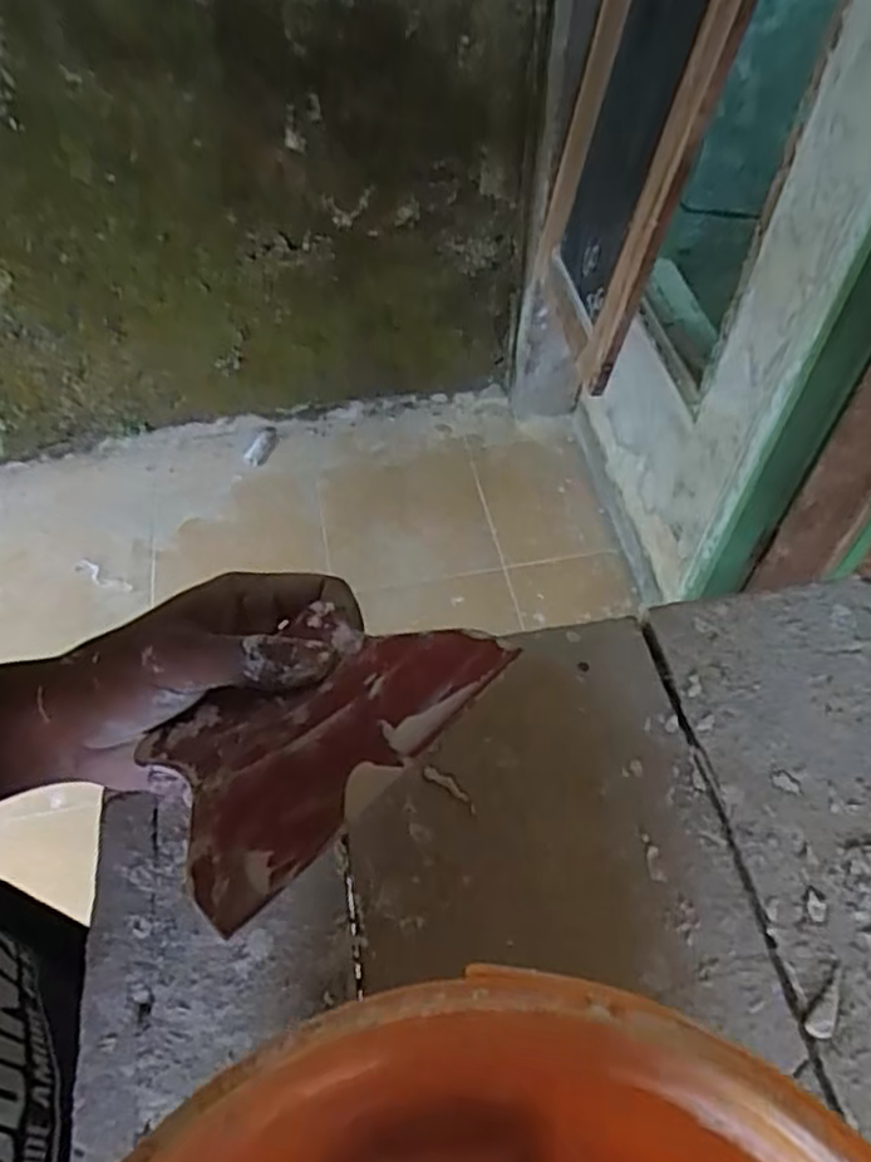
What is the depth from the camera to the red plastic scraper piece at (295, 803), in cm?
27.0
